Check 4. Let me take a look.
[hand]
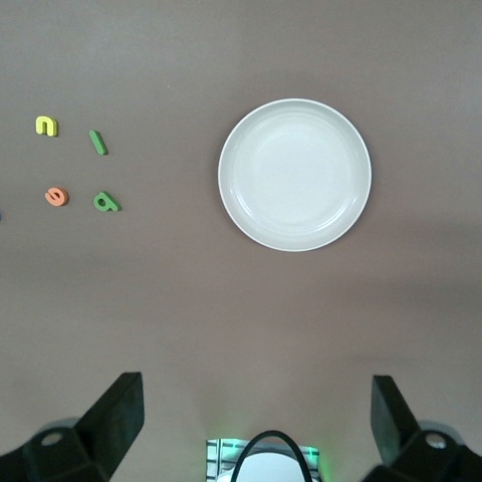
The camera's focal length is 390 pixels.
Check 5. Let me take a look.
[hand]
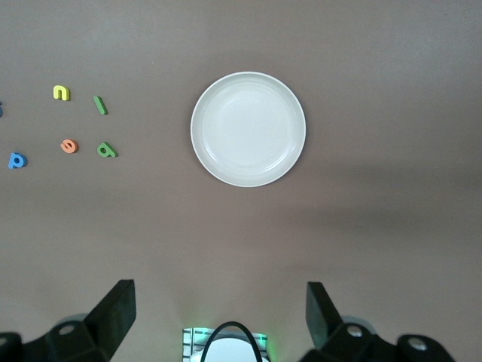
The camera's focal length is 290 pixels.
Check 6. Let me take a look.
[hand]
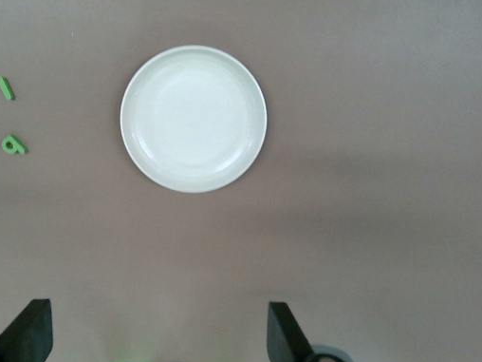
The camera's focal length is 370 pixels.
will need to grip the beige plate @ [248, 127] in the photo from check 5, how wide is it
19.9 centimeters
